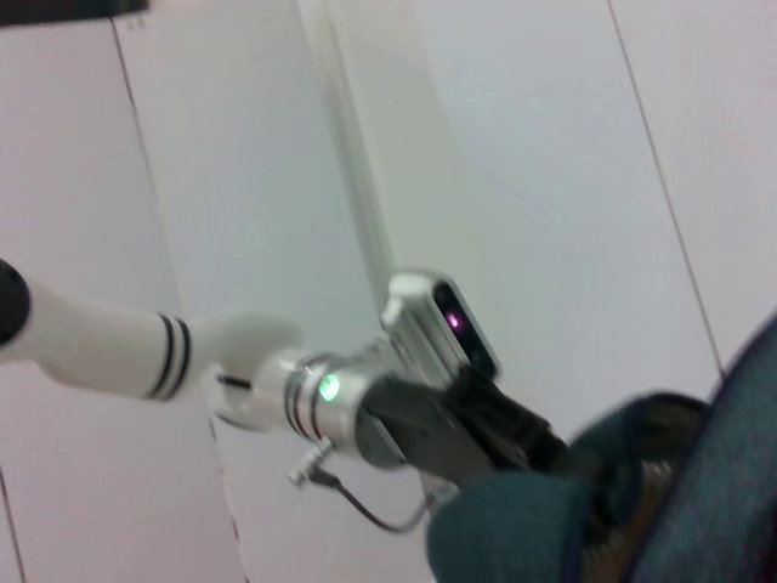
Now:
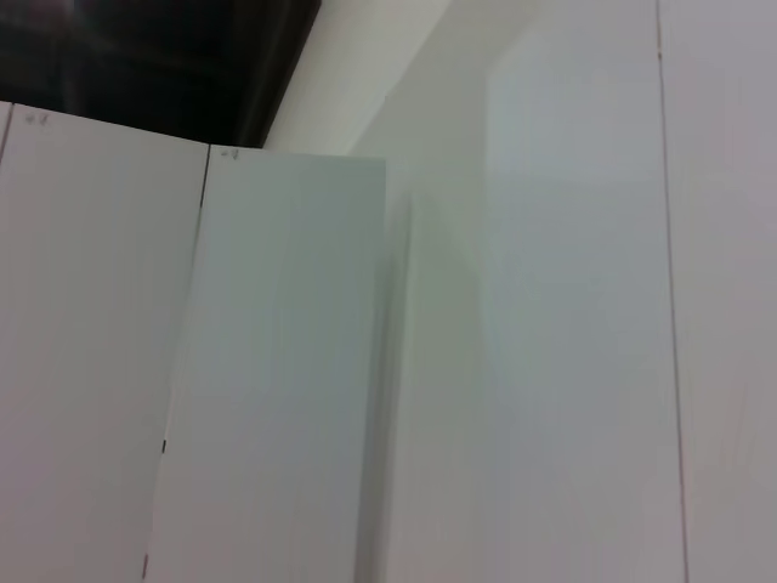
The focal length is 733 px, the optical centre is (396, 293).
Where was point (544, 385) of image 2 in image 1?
[518, 130]
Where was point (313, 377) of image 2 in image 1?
[301, 212]
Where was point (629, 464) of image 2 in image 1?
[609, 163]
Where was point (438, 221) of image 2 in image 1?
[372, 20]
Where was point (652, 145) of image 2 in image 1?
out of view
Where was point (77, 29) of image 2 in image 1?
out of view
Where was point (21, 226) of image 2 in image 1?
out of view
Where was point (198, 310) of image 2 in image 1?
[171, 184]
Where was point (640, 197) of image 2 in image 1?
out of view
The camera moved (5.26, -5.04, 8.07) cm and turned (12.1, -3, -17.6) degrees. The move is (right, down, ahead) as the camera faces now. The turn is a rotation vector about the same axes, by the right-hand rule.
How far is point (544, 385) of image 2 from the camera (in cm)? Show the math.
Match in image 1: (518, 130)
Lens distortion: small
Corrected for the turn = (518, 130) rotated by (-12.1, 3, 17.6) degrees = (575, 334)
Parallax in y = 334 − 385 = -51 px
Pixels from centre = 334 − 293 = 41 px
Depth = (focal length × move down − pixels from centre × move ahead) / parallax = (733 × (-5.04) − 41 × 8.07) / (-51) = (-3694.32 − 330.87) / (-51) = -4025.19 / (-51) = 78.9 cm
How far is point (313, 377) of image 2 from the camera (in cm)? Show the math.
Match in image 1: (301, 212)
Lens distortion: small
Corrected for the turn = (301, 212) rotated by (-12.1, 3, 17.6) degrees = (345, 346)
Parallax in x = 345 − 313 = 32 px
Pixels from centre = 345 − 396 = -51 px
Depth = (focal length × move right − pixels from centre × move ahead) / parallax = (733 × 5.26 − (-51) × 8.07) / 32 = (3855.58 − (-411.57)) / 32 = 4267.15 / 32 = 133.3 cm
